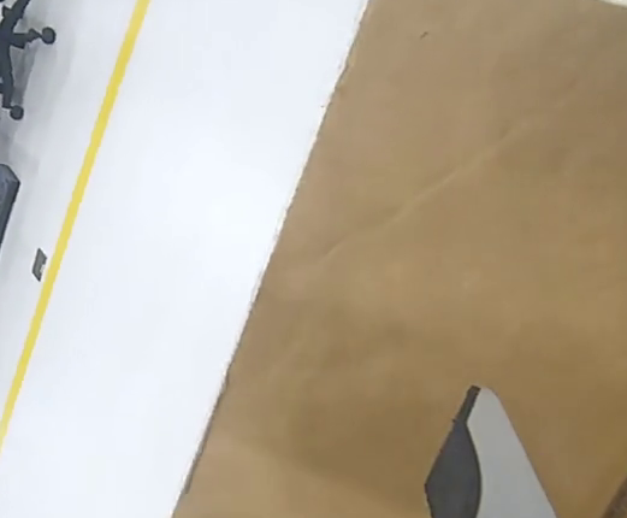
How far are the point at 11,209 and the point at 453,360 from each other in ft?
9.120

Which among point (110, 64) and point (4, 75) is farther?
point (4, 75)

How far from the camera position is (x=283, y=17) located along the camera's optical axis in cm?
155.4

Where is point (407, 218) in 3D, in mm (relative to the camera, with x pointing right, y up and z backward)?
(25, 11, -175)

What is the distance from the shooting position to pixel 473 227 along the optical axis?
0.175 m

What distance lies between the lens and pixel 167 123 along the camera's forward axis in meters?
1.807

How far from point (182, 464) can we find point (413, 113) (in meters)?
1.450

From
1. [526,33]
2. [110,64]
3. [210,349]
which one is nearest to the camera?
[526,33]

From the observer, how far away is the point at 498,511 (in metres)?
0.092

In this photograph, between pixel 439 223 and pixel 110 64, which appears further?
pixel 110 64

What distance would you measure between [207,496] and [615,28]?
0.561ft

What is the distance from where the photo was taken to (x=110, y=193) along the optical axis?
6.423ft

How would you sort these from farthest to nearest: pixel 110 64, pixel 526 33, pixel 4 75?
pixel 4 75
pixel 110 64
pixel 526 33

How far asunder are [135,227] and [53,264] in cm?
57.2

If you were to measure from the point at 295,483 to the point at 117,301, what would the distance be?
1743mm

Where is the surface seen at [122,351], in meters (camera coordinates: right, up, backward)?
(-0.591, -0.279, -1.736)

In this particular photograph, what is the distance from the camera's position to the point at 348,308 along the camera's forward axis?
0.176 meters

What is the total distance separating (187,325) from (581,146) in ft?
4.774

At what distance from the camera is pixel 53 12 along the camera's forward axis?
8.430 ft

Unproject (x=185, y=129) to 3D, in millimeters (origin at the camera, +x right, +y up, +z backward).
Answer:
(-370, 381, -1732)

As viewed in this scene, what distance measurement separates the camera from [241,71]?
5.301 ft

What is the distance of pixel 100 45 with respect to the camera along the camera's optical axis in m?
2.194

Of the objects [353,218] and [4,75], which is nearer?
[353,218]
